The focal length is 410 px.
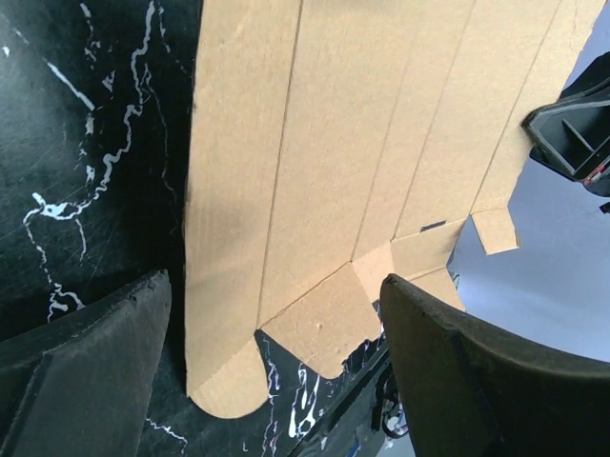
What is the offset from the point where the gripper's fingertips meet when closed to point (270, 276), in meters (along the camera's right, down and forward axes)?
(-0.007, 0.006, 0.062)

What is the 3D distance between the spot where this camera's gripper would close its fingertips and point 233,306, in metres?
0.050

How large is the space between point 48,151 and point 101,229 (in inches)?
1.19

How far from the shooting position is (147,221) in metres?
0.148

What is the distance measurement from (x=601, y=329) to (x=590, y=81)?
50.0 centimetres

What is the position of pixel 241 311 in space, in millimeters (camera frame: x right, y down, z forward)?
(-31, 41, 201)

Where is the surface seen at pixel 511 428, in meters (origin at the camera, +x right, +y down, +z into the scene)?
(0.034, 0.033, 0.068)

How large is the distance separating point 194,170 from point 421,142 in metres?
0.169

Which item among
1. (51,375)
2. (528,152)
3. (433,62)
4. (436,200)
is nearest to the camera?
(51,375)

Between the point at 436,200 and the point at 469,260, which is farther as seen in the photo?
the point at 469,260

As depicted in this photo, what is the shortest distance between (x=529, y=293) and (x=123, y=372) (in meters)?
0.764

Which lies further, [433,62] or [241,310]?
[433,62]

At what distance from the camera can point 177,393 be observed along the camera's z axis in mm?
179

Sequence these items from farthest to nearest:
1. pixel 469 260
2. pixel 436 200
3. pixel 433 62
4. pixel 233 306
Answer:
pixel 469 260 > pixel 436 200 > pixel 433 62 > pixel 233 306

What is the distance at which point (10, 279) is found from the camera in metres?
0.110

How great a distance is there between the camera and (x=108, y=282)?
13.8cm

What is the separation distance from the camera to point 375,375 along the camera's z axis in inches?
17.66

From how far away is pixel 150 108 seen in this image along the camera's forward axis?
5.55 inches

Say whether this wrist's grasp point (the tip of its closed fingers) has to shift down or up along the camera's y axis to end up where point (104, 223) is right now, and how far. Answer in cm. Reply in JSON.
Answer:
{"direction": "up", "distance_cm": 2.1}

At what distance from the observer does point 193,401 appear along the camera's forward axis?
0.189m

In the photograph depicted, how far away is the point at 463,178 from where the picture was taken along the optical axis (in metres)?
0.318

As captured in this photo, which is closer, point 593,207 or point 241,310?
point 241,310

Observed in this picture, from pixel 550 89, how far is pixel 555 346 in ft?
1.879

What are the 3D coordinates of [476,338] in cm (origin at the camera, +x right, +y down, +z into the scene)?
(3.5, 2.3, 8.7)

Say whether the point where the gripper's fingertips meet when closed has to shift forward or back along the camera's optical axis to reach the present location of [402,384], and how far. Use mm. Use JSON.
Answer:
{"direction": "back", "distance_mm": 22}

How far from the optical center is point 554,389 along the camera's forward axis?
58 mm

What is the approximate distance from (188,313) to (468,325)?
0.106 metres
